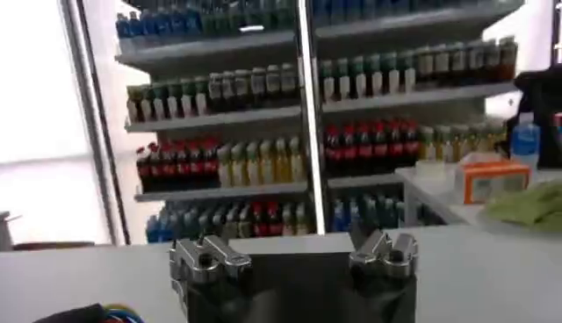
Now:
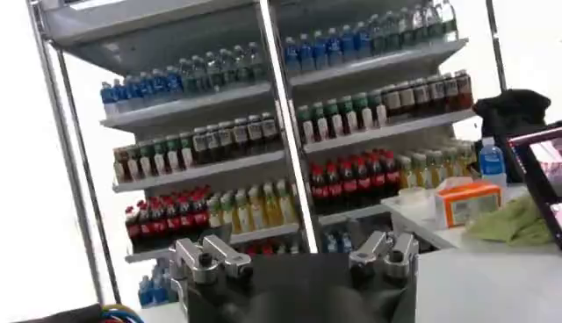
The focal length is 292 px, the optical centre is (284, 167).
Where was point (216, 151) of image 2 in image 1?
[231, 100]
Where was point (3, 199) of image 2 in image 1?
[22, 128]
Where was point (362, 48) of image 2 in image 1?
[399, 2]
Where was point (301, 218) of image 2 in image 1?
[311, 178]
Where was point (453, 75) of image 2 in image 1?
[498, 42]
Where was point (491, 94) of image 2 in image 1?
[538, 66]
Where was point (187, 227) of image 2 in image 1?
[195, 175]
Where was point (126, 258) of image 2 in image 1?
[136, 197]
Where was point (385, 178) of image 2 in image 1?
[403, 147]
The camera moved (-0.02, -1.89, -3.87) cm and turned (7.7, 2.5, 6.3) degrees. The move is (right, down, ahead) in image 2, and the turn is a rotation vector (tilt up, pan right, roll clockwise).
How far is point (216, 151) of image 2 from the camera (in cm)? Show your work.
In image 1: (231, 100)
Lens distortion: small
Corrected for the turn = (231, 100) rotated by (-7.7, -2.5, -6.3) degrees = (214, 147)
Disparity in y = 147 − 151 = -4 px, too small to triangulate
Depth ≈ 148.6 cm
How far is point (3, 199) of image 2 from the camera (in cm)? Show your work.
In image 1: (22, 128)
Lens distortion: small
Corrected for the turn = (22, 128) rotated by (-7.7, -2.5, -6.3) degrees = (-2, 197)
Disparity in x = -2 − 3 = -5 px, too small to triangulate
Depth ≈ 215.1 cm
